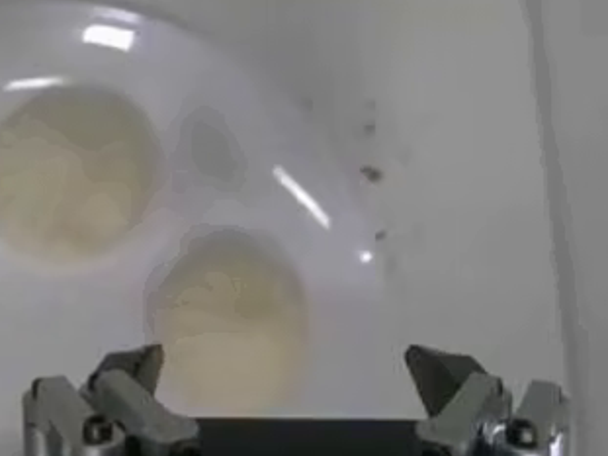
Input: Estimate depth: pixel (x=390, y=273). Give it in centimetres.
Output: About 36.9 cm
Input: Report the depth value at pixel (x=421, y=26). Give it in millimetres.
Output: About 405 mm
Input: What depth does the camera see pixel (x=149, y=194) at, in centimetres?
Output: About 31.9 cm
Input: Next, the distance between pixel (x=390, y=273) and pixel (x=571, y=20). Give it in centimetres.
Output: About 23.3 cm
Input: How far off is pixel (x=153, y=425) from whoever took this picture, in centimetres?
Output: About 15.1 cm
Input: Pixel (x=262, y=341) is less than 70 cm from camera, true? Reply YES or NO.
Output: YES
